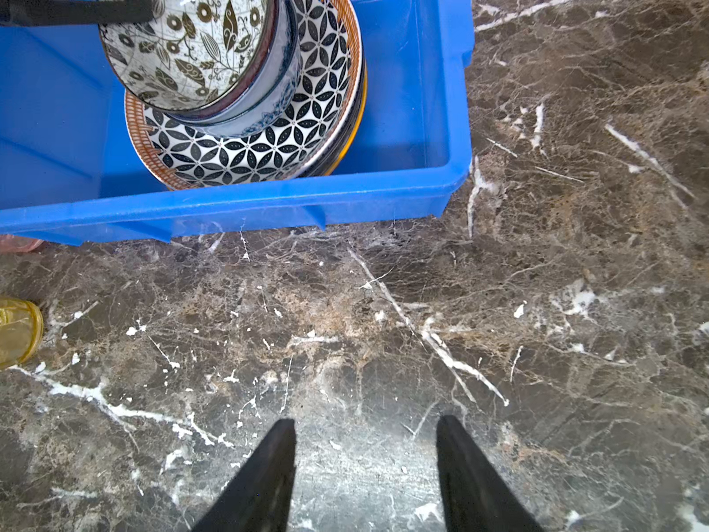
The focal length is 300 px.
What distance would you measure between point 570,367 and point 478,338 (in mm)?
70

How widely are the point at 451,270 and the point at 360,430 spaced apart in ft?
0.472

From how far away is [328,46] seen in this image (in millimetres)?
251

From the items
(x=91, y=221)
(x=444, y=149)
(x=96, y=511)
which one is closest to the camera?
(x=444, y=149)

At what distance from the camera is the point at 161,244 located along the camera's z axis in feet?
0.992

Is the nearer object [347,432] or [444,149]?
[444,149]

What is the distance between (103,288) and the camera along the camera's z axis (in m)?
0.307

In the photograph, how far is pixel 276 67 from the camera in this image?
195 millimetres

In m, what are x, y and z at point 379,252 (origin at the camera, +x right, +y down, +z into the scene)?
(0.023, -0.011, 0.262)

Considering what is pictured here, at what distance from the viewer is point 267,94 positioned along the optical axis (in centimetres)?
20.2

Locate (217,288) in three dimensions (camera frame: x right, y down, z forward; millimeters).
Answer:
(-127, 20, 285)

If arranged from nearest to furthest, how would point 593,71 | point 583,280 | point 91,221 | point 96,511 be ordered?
point 91,221 → point 583,280 → point 593,71 → point 96,511

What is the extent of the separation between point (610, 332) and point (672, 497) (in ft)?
0.359

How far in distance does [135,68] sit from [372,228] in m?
0.197

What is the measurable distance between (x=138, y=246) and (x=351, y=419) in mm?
259

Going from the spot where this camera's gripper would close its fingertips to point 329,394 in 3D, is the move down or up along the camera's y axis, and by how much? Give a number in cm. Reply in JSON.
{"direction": "down", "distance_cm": 5.1}

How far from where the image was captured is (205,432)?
26.7 cm

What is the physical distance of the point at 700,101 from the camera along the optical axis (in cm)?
23.1

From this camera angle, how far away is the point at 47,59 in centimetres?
27.9

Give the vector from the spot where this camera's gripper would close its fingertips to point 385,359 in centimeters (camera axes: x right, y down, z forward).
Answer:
(2.3, 2.3, 15.3)

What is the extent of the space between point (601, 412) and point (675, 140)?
0.700 ft

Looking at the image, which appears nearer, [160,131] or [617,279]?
[617,279]

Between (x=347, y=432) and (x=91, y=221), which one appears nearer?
(x=91, y=221)

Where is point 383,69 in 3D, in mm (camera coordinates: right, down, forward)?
(29, -175, 282)

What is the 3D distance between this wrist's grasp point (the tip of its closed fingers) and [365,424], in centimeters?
16.5

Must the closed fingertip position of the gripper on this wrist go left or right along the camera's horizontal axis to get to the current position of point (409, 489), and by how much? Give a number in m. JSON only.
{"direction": "right", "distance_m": 0.040}

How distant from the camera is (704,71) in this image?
0.767ft
